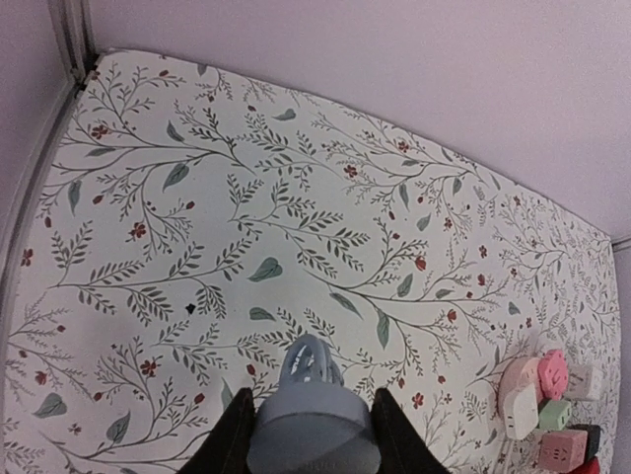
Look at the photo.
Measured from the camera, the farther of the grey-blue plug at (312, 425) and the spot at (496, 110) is the spot at (496, 110).
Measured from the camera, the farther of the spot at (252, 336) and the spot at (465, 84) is the spot at (465, 84).
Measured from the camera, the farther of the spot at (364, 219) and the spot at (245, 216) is the spot at (364, 219).
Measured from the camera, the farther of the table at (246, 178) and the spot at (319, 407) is the table at (246, 178).
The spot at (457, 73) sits twelve inches from the camera.
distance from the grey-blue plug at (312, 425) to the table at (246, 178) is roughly ten inches
